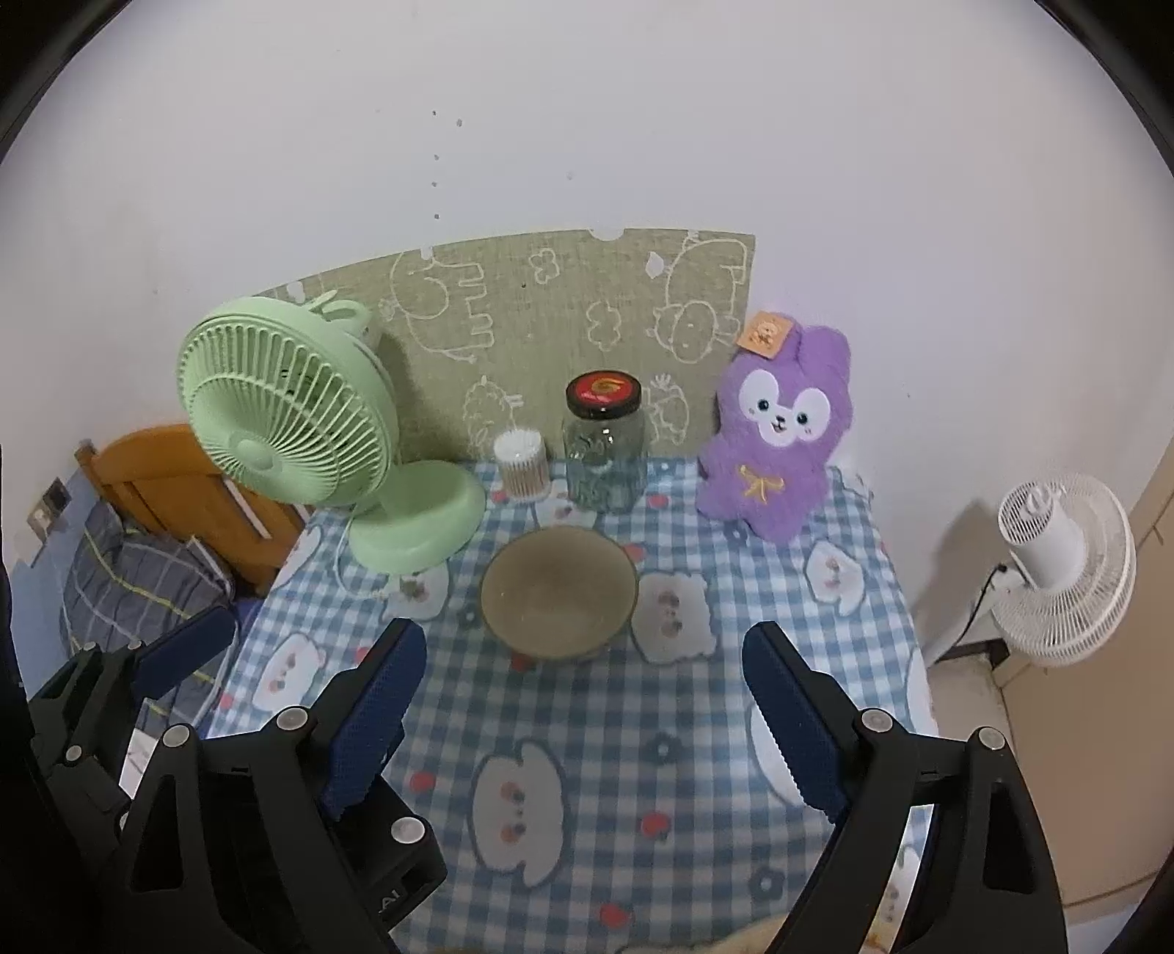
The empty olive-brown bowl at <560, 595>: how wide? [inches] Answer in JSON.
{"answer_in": 5.0}

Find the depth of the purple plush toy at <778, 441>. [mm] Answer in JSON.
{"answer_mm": 389}

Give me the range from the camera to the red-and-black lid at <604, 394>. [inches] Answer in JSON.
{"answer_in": 16.1}

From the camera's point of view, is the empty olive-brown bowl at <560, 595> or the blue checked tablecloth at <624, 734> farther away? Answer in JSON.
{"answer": "empty olive-brown bowl"}

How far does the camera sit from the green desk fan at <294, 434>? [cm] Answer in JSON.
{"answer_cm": 27.0}

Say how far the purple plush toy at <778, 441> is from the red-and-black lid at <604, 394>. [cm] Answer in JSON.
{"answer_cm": 16.8}

